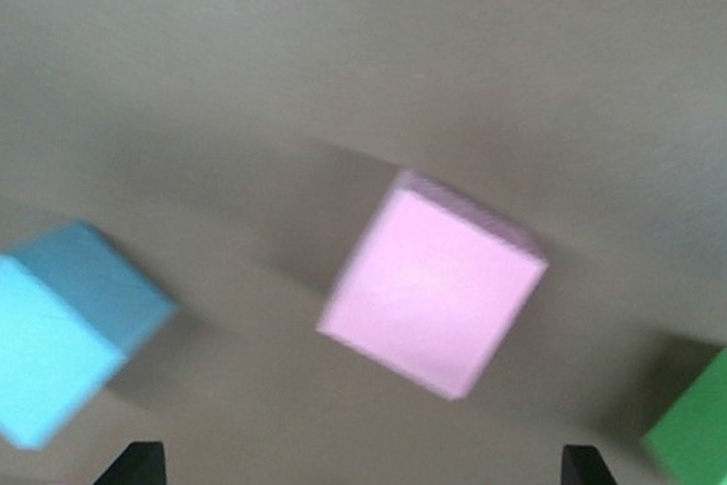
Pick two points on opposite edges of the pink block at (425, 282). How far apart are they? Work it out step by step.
Actual size ≈ 6.5 cm
Edges: (357, 245), (508, 327)
Apparent size = √((508 − 357)² + (327 − 245)²) = 172 px
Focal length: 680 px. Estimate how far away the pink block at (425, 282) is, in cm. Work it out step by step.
Depth = focal length × actual size / apparent size = 680 × 6.5 / 172 = 25.7 cm
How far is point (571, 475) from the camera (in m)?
0.139
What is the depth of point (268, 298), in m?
0.317
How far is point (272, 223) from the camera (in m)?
0.308
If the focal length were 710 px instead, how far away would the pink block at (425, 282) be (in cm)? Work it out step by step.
Depth = focal length × actual size / apparent size = 710 × 6.5 / 172 = 26.8 cm
